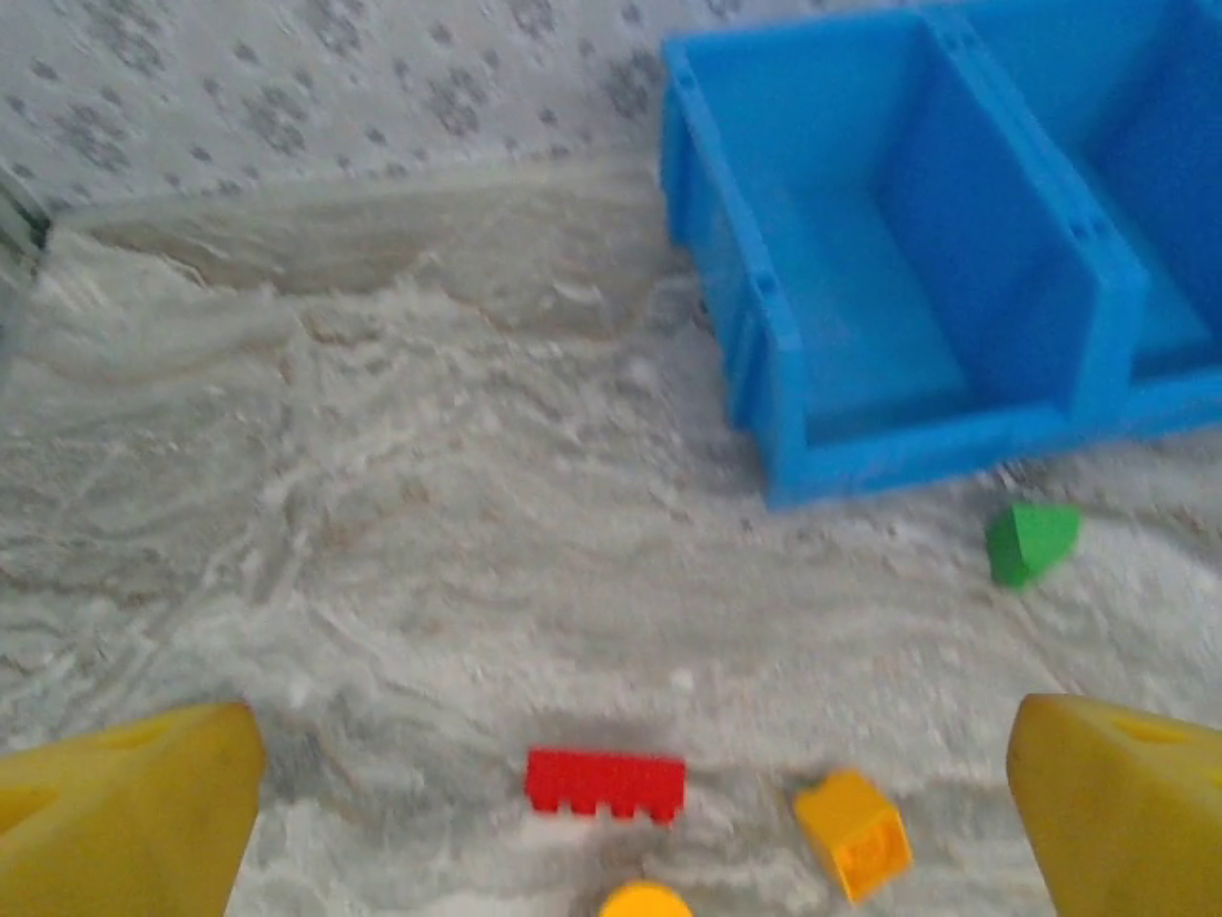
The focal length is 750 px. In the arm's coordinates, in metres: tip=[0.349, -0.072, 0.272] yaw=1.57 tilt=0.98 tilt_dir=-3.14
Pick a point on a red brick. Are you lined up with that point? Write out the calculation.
Red brick: pixel (606, 784)
Going straight down, the gripper lands at: (633, 852)
Error right in the picture ≈ -0.011 m
Error up in the picture ≈ 0.022 m
Picture right, in the arm's axes = (cos(yaw), sin(yaw)) = (cos(1.57), sin(1.57)) = (0.001, 1.000)
Picture up, in the arm's axes = (-sin(yaw), cos(yaw)) = (-1.000, 0.001)
Move = error right × picture right + error up × picture up = -0.011 × (0.001, 1.000) + 0.022 × (-1.000, 0.001) = (-0.022, -0.011) m
Goal = tip + move = (0.349, -0.072) + (-0.022, -0.011) = (0.327, -0.083) m
Distance to move = √((-0.022)² + (-0.011)²) = 0.025 m
Lined up (within 0.02 m)? 0.025 ≥ 0.02, so no
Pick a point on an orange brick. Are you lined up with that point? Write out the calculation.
Orange brick: pixel (852, 833)
Going straight down, the gripper lands at: (633, 852)
Error right in the picture ≈ 0.084 m
Error up in the picture ≈ 0.005 m
Picture right, in the arm's axes = (cos(yaw), sin(yaw)) = (cos(1.57), sin(1.57)) = (0.001, 1.000)
Picture up, in the arm's axes = (-sin(yaw), cos(yaw)) = (-1.000, 0.001)
Move = error right × picture right + error up × picture up = 0.084 × (0.001, 1.000) + 0.005 × (-1.000, 0.001) = (-0.005, 0.084) m
Goal = tip + move = (0.349, -0.072) + (-0.005, 0.084) = (0.344, 0.012) m
Distance to move = √((-0.005)² + 0.084²) = 0.084 m
Lined up (within 0.02 m)? 0.084 ≥ 0.02, so no
